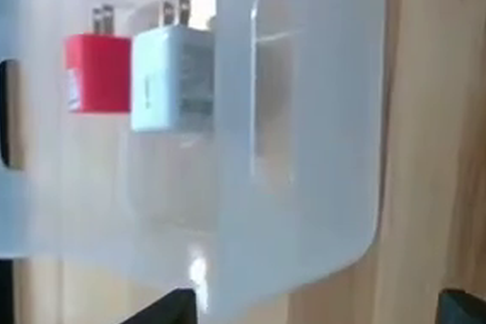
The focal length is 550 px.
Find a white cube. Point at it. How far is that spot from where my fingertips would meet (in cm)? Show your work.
Where the fingertips would meet: pixel (329, 319), depth ≈ 11.0 cm
White cube: pixel (171, 79), depth ≈ 23.2 cm
Forward = object depth - fingertip depth = 23.2 - 11.0 = 12.2 cm
Right of the fingertips ≈ -5.5 cm
Down from the fingertips ≈ -8.0 cm
Distance = √(forward² + right² + down²) = √(12.2² + (-5.5)² + (-8.0)²) = 15.6 cm
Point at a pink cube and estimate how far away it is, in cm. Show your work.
Position in the image: (94, 74)
Edge pixels: (97, 34), (97, 113)
Span in the image = 113 - 34 = 79 px
True span ≈ 3.9 cm
Depth = focal length × true span / span in the image = 550 × 3.9 / 79 = 27.2 cm
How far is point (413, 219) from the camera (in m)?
0.192
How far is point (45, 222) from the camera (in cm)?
29.0
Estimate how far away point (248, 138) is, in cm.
14.6
